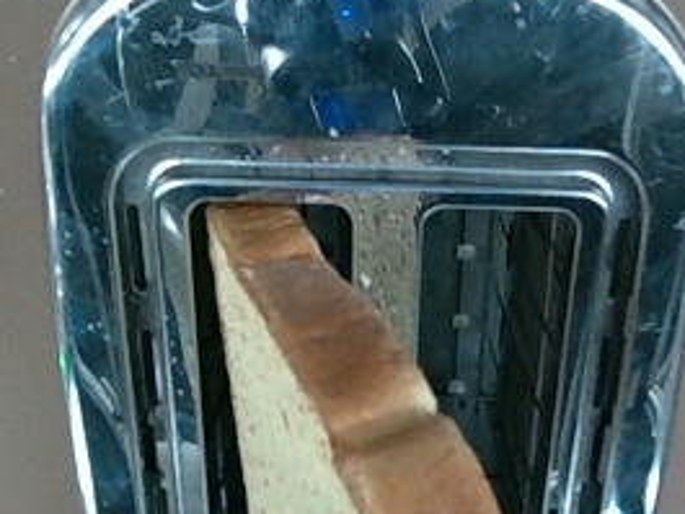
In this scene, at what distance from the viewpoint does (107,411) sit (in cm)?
25.2

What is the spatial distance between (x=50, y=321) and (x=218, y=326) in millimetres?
216

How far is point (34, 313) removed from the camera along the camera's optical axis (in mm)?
437

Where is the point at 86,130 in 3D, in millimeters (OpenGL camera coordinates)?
(-52, 26, -221)

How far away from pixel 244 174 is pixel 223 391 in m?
0.058

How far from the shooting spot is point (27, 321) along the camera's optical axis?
438 millimetres

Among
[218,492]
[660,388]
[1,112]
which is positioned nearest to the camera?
[660,388]

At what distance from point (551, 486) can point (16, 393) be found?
272mm

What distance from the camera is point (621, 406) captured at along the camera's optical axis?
0.246 m

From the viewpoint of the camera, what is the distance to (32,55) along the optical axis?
39.6cm

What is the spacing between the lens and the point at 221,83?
216 mm

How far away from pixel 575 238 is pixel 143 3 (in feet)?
0.349

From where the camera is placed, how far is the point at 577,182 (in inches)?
8.79

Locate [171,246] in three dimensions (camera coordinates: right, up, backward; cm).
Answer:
(-3.7, 0.2, -23.1)

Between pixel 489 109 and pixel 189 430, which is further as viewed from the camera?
pixel 189 430

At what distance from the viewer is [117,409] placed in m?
0.251

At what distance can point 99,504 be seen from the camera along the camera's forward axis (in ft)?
0.872

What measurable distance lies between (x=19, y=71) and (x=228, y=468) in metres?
0.202

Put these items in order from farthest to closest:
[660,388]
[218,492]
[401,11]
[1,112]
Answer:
[1,112] > [218,492] > [660,388] > [401,11]

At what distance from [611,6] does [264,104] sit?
76 mm

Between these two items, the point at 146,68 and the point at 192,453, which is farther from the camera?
the point at 192,453

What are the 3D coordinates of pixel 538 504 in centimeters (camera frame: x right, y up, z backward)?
(5.5, -6.9, -27.1)

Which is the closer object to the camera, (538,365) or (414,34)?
(414,34)
